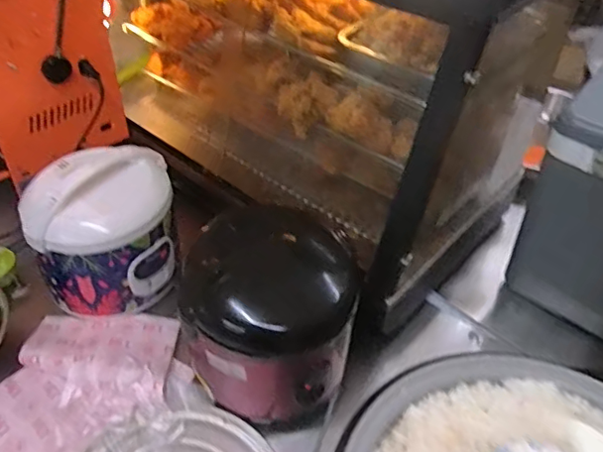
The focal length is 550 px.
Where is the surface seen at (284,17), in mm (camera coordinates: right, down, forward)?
(-32, -356, 903)

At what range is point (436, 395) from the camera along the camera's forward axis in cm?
59.2

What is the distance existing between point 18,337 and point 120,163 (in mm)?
401

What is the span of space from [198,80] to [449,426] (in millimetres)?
990

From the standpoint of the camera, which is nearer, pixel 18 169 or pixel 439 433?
pixel 439 433

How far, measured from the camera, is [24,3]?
3.059 ft

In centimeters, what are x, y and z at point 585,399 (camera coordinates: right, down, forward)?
(27.8, 16.8, 59.6)

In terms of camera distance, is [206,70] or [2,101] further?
[206,70]

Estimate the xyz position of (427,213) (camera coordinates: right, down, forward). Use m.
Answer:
(0.182, -0.023, 0.837)

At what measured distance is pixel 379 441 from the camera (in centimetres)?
56.0

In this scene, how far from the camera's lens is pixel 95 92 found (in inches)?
43.15

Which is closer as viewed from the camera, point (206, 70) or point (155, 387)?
point (155, 387)

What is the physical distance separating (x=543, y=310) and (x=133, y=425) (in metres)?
0.77

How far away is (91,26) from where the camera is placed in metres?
1.02

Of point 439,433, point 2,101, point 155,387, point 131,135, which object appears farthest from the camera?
point 131,135

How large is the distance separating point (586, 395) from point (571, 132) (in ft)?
1.39

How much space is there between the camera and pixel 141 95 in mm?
1338

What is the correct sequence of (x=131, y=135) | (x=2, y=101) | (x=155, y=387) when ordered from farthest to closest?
1. (x=131, y=135)
2. (x=2, y=101)
3. (x=155, y=387)

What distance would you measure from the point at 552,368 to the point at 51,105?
974mm

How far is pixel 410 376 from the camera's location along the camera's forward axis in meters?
0.59

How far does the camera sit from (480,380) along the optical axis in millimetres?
606

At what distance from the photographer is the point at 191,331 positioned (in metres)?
0.78

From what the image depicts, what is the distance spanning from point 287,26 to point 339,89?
140 mm
